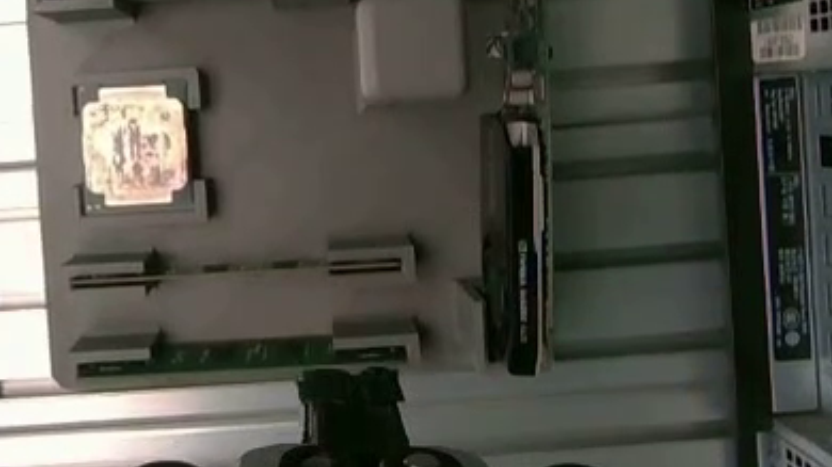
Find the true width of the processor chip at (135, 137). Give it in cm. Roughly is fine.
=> About 4 cm.
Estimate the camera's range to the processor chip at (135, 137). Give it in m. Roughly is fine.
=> About 0.35 m.
